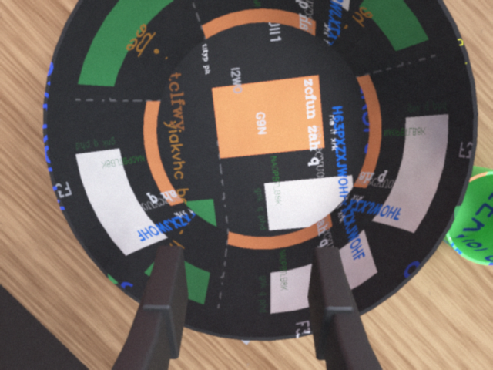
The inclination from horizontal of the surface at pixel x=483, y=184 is 0°.
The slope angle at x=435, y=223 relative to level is 82°.
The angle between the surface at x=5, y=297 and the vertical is 0°.
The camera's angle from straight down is 10°.
